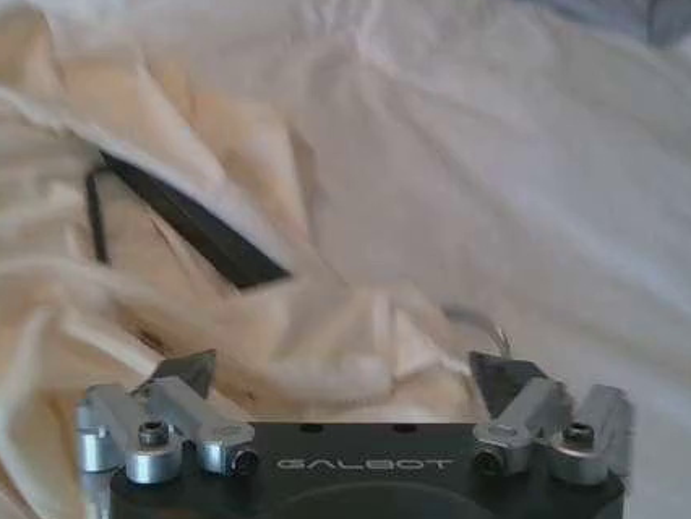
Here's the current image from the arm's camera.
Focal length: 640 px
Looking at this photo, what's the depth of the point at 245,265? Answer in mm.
383
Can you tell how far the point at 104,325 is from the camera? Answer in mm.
302
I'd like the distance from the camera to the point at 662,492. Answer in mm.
344
